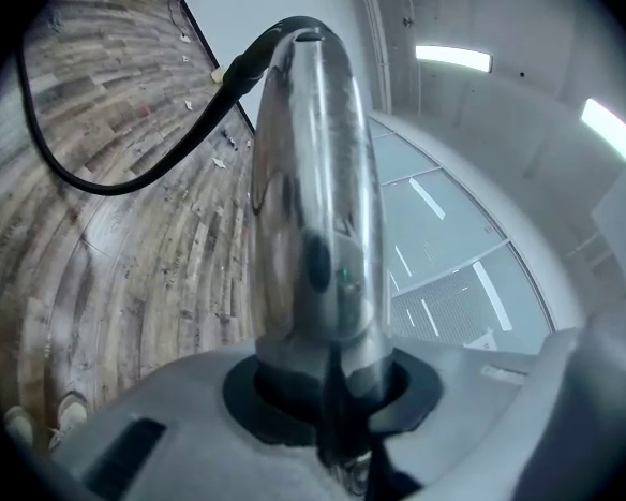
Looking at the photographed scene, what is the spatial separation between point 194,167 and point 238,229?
2.282 ft

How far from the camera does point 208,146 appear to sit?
1355mm

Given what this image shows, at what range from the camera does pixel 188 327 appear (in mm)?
718

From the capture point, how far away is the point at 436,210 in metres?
1.26

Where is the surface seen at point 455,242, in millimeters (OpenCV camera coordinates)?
(1181, -63, 1074)

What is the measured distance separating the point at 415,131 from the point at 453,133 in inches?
26.22

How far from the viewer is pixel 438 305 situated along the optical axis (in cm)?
92.4

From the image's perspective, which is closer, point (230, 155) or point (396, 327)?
point (396, 327)

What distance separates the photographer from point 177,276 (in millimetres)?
772

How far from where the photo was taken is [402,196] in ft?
4.79

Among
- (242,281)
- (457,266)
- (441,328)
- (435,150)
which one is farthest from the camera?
(435,150)

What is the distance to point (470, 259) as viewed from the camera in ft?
3.18

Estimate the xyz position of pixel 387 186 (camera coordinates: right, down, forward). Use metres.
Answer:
(0.804, -0.705, 1.589)

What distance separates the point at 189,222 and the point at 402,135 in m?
2.91

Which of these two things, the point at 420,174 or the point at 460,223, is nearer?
the point at 460,223

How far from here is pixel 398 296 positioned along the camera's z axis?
41.70 inches

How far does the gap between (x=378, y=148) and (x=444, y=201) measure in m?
1.25
